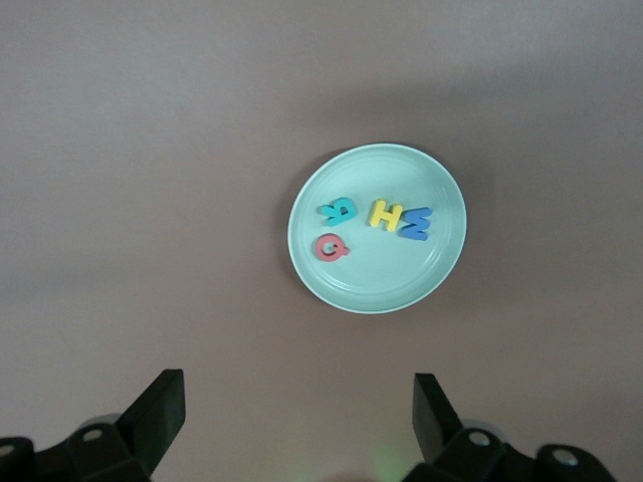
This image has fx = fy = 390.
**Guess how far the surface at 592,413 is from the lens. (Unit: centimetres) Round it.**
61 centimeters

**Depth of the surface at 81,410 from the viewer in centimetres? Round it.**
51 centimeters

**How far is the surface at 163,85 to the surface at 81,410 in centimetres? Round it.**
43 centimeters

**Need depth of the surface at 105,112 from the camera. (Unit: centimetres) Round it.**
38 centimeters

**What's the camera's distance to the surface at 549,154 in centimetres? Round it.**
45 centimeters

**If I'm looking through this camera, how far away is the surface at 163,85 in centimetres? Round it.**
38 centimeters

**Quick check: how far is the surface at 549,154 from the surface at 447,410 in centimetres? Round it.**
42 centimeters

